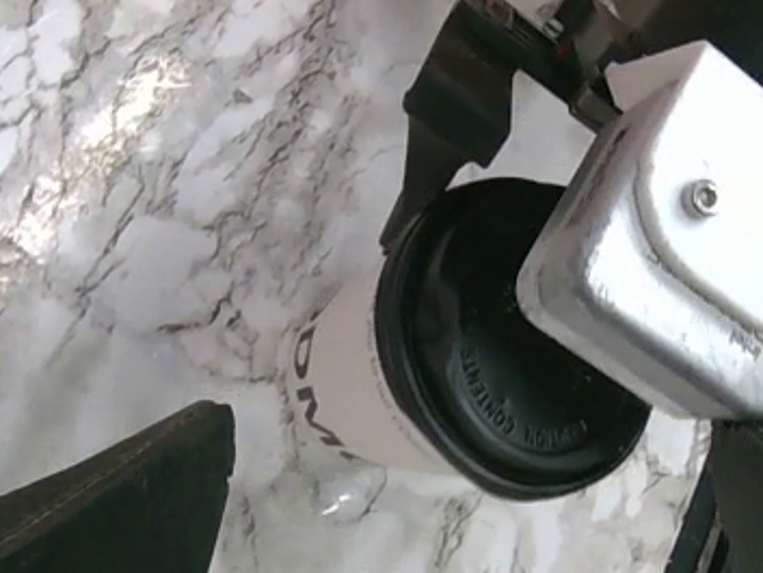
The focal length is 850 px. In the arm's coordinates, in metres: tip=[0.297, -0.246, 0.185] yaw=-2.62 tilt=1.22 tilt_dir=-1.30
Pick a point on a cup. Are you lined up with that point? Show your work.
Cup: pixel (420, 372)
Spot straight below the gripper: (204, 484)
Gap right in the picture ≈ 0.019 m
Gap up in the picture ≈ 0.021 m
Picture right, in the arm's axes = (cos(yaw), sin(yaw)) = (cos(-2.62), sin(-2.62)) = (-0.867, -0.498)
Picture up, in the arm's axes = (-sin(yaw), cos(yaw)) = (0.498, -0.867)
Move = gap right × picture right + gap up × picture up = 0.019 × (-0.867, -0.498) + 0.021 × (0.498, -0.867) = (-0.006, -0.028) m
New position = tip + move = (0.297, -0.246) + (-0.006, -0.028) = (0.291, -0.274) m
Length of the move = √((-0.006)² + (-0.028)²) = 0.029 m
Lined up (within 0.02 m)? 0.029 ≥ 0.02, so no
